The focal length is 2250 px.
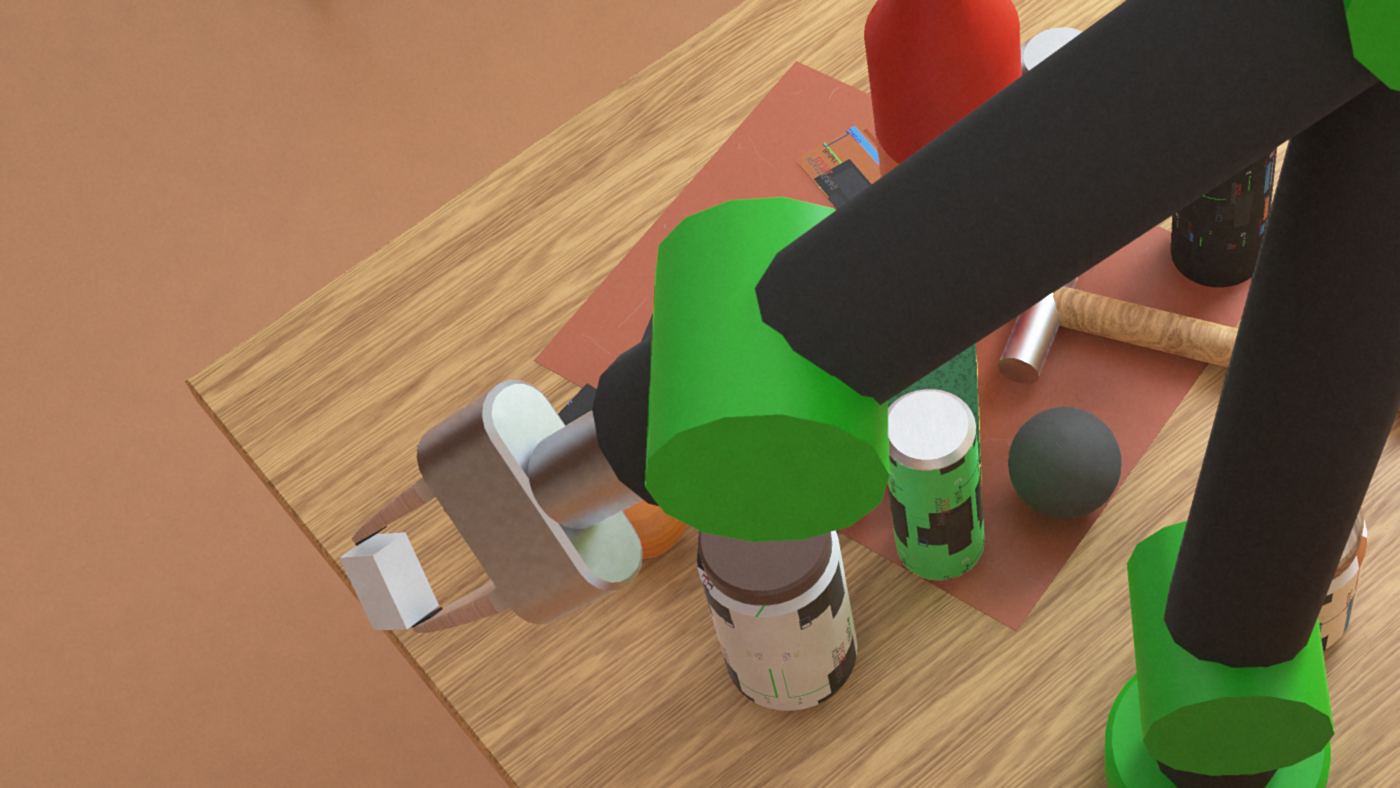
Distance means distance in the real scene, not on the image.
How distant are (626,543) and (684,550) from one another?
0.395 m

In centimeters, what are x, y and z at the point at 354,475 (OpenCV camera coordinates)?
(-22.2, 5.2, 144.8)

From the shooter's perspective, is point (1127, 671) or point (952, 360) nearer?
point (1127, 671)

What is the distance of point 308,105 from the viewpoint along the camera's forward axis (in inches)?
108.03

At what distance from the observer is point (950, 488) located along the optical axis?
125.6 cm

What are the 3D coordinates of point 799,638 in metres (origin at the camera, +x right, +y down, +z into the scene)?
(0.055, 0.134, 1.236)

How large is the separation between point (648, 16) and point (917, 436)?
1.587 meters

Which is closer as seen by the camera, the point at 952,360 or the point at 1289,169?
the point at 1289,169

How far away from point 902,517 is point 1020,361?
0.157m

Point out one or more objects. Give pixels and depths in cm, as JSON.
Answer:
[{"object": "jar", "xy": [780, 616], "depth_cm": 121.1}, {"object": "ball", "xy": [1064, 462], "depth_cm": 130.5}]

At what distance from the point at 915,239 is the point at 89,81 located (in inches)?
87.45

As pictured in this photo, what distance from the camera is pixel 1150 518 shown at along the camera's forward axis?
53.08 inches

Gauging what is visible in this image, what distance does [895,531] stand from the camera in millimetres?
1327

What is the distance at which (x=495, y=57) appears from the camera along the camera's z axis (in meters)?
2.744

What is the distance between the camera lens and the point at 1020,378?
1.409 meters

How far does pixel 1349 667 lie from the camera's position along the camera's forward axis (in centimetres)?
127.7

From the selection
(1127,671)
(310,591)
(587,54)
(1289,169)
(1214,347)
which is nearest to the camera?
(1289,169)

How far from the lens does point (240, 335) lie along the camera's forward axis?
100.82 inches
